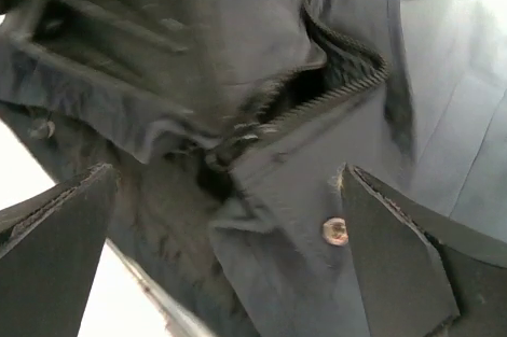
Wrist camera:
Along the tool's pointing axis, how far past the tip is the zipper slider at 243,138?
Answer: approximately 24 millimetres
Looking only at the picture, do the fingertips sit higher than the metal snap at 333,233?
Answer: yep
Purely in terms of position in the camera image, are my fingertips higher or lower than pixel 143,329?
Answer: higher
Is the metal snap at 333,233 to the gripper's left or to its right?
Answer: right
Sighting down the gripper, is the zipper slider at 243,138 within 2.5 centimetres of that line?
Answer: yep
